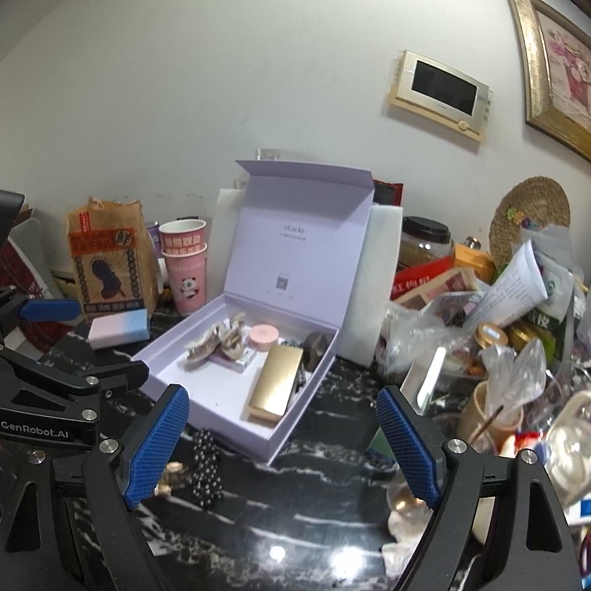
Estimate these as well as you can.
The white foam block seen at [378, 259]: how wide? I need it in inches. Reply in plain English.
About 2.2 inches across.
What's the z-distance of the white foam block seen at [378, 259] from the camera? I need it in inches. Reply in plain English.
That's 15.3 inches.
